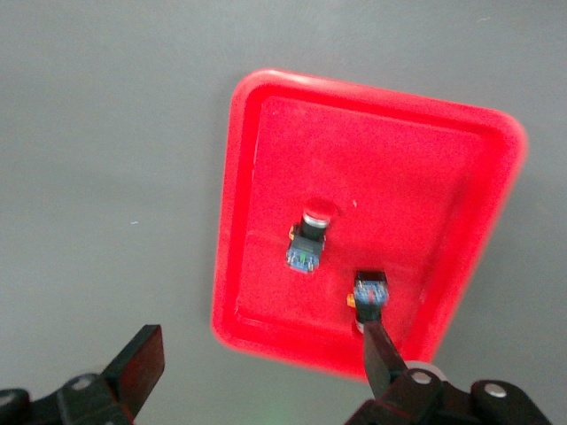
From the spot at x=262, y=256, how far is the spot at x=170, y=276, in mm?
129 mm
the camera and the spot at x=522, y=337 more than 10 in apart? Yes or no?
Yes
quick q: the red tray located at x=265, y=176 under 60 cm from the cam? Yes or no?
Yes
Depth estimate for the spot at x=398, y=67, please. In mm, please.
310 mm
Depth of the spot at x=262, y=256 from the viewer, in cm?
40.9 cm
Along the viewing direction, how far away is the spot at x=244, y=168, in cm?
35.7 cm
